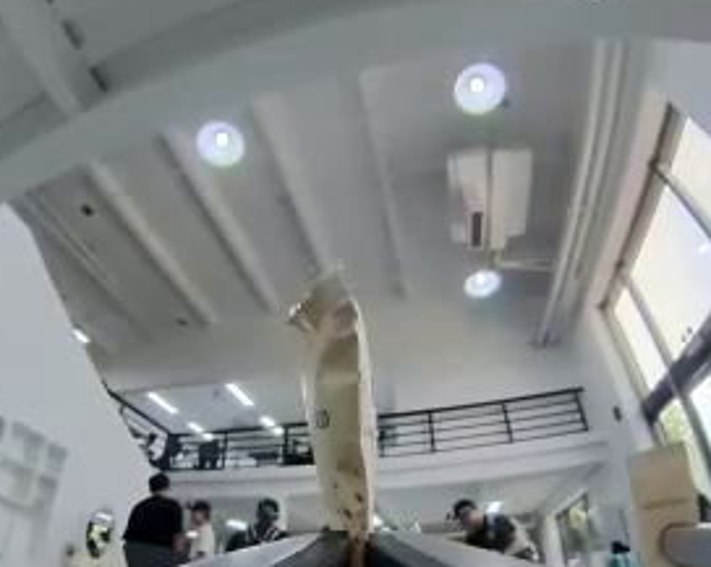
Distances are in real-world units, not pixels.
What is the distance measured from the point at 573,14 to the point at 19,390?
171.95 inches

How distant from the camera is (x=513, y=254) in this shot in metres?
6.16

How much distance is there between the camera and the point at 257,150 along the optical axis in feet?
18.11

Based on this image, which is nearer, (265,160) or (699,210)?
(699,210)

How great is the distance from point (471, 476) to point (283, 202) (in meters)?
5.14

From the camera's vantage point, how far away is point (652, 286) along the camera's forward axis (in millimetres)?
4308

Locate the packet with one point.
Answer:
[346,435]

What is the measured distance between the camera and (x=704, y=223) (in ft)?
10.03

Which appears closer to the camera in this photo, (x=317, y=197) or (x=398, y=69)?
(x=398, y=69)

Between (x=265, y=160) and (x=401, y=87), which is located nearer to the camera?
(x=401, y=87)

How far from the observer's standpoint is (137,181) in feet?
18.52

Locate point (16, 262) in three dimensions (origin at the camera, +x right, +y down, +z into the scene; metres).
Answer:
(-3.115, -0.287, 3.020)

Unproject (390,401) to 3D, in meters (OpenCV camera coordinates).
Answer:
(0.617, 2.021, 6.585)

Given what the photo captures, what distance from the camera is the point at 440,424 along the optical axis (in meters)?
6.16

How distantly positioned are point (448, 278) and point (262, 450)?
472.3 cm

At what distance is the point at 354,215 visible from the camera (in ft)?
20.90

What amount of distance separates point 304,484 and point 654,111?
6.67 meters

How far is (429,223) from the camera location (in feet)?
20.80
